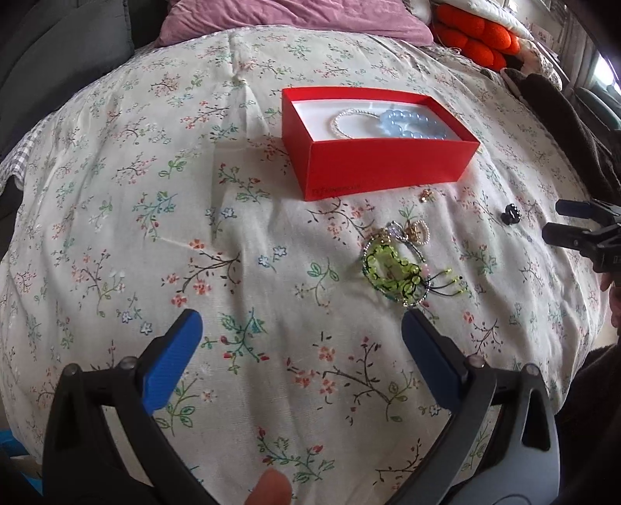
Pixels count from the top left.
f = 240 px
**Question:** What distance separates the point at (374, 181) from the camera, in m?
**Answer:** Roughly 0.186 m.

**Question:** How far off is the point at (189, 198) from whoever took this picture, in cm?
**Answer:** Roughly 17.7 cm.

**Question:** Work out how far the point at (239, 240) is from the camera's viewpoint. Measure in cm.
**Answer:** Roughly 16.2 cm.

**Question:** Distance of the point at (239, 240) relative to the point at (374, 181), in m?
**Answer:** Roughly 0.117 m.

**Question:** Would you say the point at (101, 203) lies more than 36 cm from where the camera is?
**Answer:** No.

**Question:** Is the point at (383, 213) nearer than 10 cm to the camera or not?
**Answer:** No.

